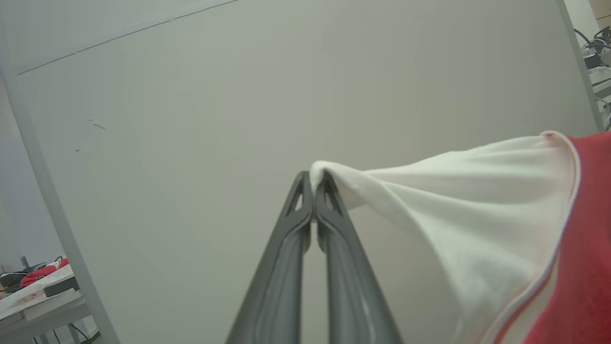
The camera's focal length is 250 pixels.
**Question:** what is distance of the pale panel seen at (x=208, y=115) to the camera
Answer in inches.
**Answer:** 15.7 in

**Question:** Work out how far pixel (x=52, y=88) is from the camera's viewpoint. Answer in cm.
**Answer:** 37.8 cm

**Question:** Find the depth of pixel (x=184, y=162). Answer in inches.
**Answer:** 15.9 in

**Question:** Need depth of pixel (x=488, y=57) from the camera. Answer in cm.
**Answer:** 45.9 cm

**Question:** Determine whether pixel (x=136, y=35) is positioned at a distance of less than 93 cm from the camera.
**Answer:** yes

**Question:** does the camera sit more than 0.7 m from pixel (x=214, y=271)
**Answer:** no

